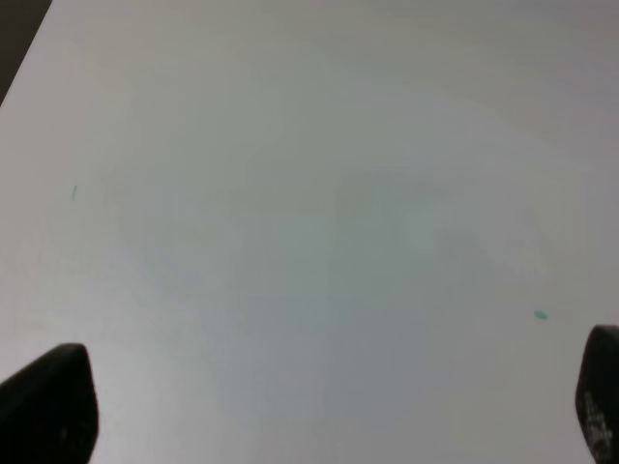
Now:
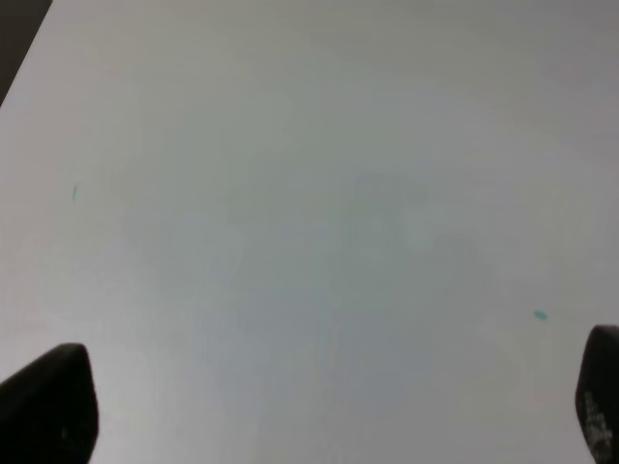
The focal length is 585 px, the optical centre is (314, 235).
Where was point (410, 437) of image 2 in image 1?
[409, 437]
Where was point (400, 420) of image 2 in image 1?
[400, 421]
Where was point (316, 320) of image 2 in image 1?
[316, 320]
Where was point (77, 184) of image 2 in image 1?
[77, 184]
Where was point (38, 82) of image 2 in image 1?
[37, 82]
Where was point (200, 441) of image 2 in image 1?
[199, 441]
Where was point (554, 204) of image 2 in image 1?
[554, 204]
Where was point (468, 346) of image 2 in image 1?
[468, 346]
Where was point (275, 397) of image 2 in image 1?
[274, 397]
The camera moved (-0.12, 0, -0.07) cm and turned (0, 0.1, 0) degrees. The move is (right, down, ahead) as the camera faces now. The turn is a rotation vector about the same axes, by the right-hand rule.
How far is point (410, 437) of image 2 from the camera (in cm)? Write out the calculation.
In image 1: (409, 437)
Lens distortion: small
With the camera's turn undone = (409, 437) rotated by (0, -0.1, 0) degrees = (408, 437)
Disparity in x = 408 - 410 = -2 px, too small to triangulate
Depth by eye ≈ 36.5 cm
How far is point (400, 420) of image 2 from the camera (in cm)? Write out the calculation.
In image 1: (400, 421)
Lens distortion: small
With the camera's turn undone = (400, 421) rotated by (0, -0.1, 0) degrees = (399, 421)
Disparity in x = 399 - 400 = -1 px, too small to triangulate
Depth by eye ≈ 37.1 cm
